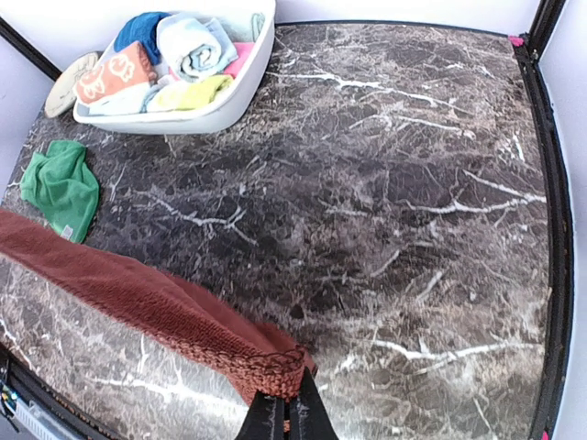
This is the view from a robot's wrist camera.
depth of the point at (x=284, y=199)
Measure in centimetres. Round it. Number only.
38
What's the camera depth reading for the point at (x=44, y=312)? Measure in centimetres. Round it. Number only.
43
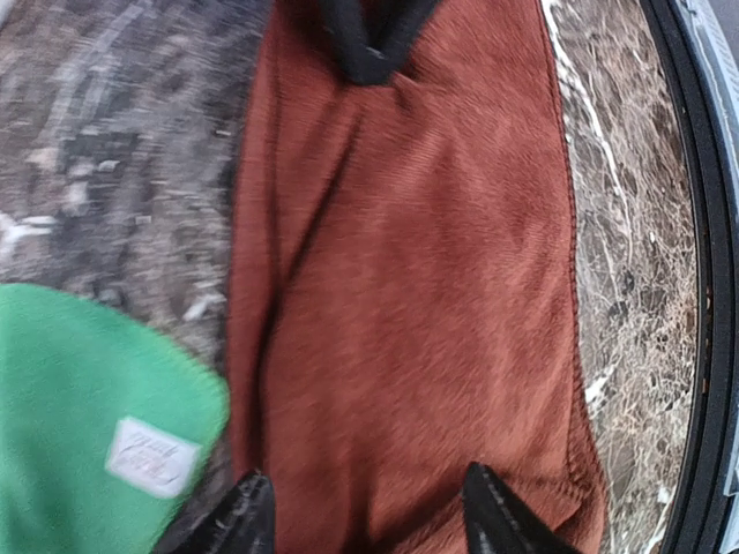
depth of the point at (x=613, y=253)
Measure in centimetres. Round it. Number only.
17
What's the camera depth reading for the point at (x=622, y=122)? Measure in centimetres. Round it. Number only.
18
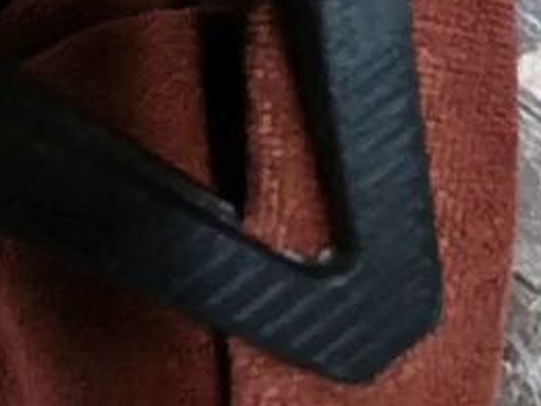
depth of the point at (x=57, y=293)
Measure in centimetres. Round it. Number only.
11
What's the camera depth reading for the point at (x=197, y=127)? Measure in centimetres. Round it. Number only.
10
